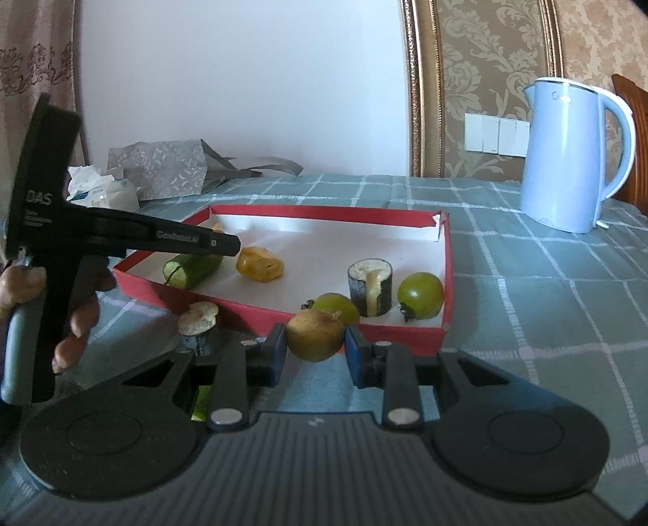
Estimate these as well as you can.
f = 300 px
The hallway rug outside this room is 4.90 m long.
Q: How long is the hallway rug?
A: 4.90 m
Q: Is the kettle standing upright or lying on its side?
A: The kettle is standing upright.
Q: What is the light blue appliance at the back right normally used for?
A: Boiling water
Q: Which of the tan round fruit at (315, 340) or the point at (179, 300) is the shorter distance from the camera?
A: The tan round fruit at (315, 340).
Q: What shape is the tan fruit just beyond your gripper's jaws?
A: It is roundish, like a ball.
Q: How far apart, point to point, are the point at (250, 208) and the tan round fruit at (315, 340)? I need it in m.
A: 0.304 m.
